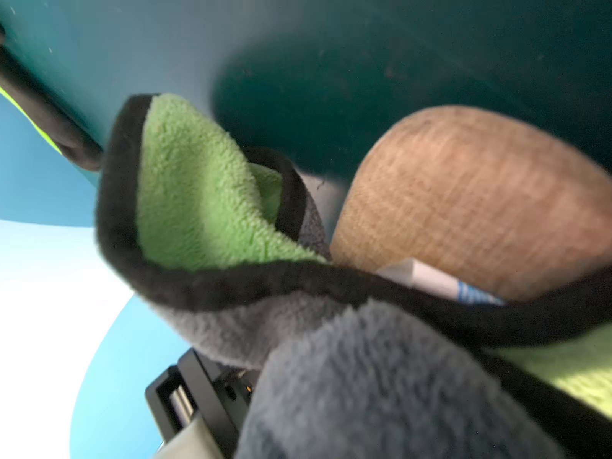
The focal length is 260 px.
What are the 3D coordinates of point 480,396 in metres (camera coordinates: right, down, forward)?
(0.042, 0.037, 0.059)

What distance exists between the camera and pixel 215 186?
0.256 ft

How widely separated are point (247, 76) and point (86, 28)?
11.1 centimetres

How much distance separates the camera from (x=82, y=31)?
0.146 m

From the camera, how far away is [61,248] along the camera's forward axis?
0.505 metres

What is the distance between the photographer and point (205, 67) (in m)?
0.106

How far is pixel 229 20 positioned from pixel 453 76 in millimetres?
72

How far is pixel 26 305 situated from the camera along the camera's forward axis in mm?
491

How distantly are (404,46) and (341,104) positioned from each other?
0.024 m

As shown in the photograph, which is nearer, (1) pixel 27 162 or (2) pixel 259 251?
(2) pixel 259 251

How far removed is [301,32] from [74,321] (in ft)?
2.216

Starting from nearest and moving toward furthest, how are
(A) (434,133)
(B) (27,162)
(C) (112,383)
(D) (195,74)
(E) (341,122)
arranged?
(A) (434,133) → (E) (341,122) → (D) (195,74) → (B) (27,162) → (C) (112,383)

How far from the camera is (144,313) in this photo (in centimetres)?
60.9

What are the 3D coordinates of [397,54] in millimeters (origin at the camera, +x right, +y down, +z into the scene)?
(23, -41, 62)

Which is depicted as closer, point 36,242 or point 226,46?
point 226,46

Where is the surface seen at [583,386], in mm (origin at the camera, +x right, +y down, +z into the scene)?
(73, 39, 62)

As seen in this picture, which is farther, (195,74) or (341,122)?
(195,74)

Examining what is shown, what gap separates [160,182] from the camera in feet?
0.240

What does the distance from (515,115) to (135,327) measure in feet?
2.388

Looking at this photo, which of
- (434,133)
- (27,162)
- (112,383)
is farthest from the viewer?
(112,383)

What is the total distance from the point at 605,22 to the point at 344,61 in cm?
5.3

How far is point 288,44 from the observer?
0.079 m

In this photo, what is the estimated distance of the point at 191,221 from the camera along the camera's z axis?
7.5 centimetres
